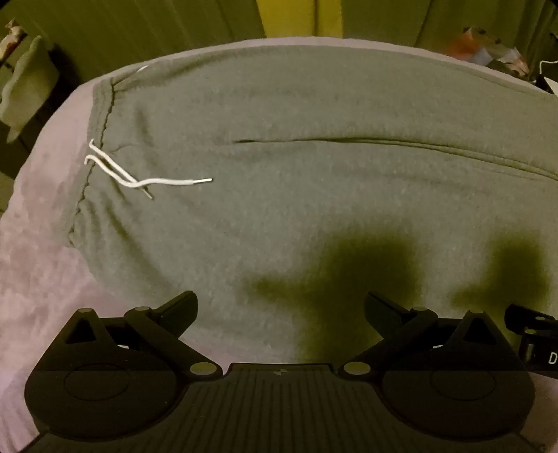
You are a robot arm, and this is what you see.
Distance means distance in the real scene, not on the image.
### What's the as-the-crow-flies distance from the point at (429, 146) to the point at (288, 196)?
180 mm.

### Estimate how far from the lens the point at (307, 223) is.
261 mm.

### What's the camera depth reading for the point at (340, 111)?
283 mm.

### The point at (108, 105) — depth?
328 mm.

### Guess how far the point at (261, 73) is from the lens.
321 mm.

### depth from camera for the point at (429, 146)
257 mm.

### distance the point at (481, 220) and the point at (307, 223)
206 mm.

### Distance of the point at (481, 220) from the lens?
232 mm.

